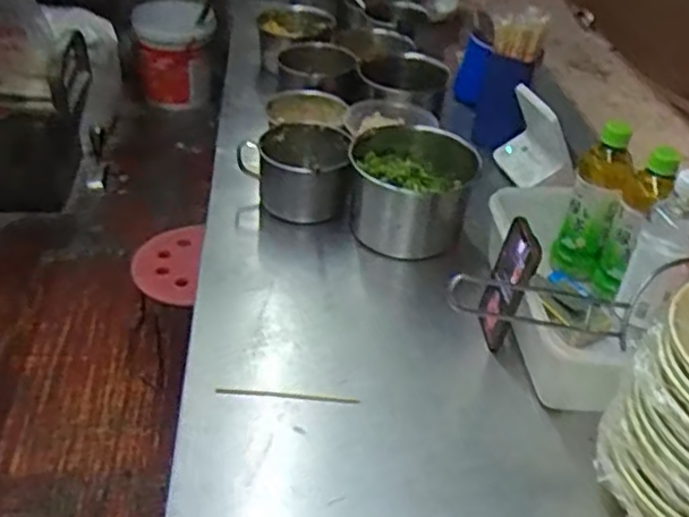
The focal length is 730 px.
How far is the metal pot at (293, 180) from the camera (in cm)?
103.4
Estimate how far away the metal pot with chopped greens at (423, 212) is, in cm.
102.6
